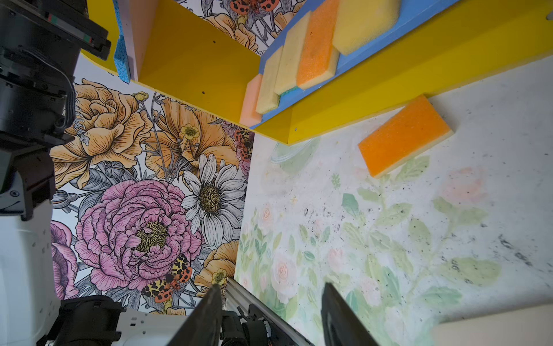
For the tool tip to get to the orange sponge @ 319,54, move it seven centimetres right, twelve centimetres up and twenty-six centimetres forward.
